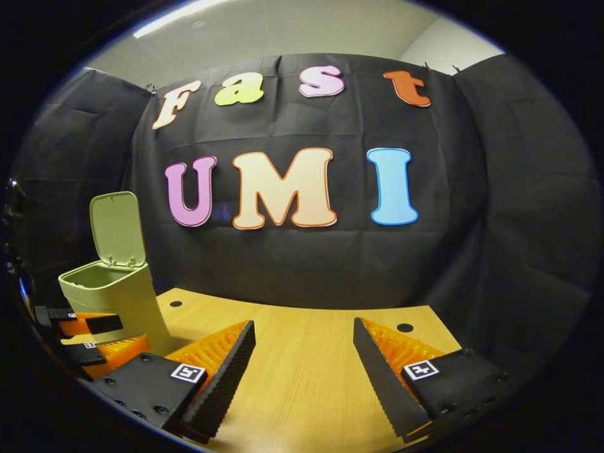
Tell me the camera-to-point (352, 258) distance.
62.8 cm

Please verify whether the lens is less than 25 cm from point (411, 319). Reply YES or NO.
NO

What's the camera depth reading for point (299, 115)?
63.2 cm

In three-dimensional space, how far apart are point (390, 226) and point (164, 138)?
106.4 cm

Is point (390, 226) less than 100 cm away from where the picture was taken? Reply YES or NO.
YES

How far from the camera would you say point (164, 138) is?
70.3 cm

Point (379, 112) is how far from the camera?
57.7 cm

